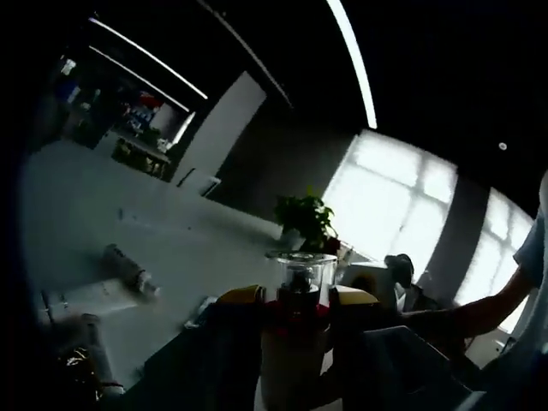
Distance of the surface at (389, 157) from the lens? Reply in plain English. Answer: It's 2.31m away.
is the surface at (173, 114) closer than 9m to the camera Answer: yes
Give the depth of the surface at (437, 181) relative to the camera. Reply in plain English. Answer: About 1.96m.
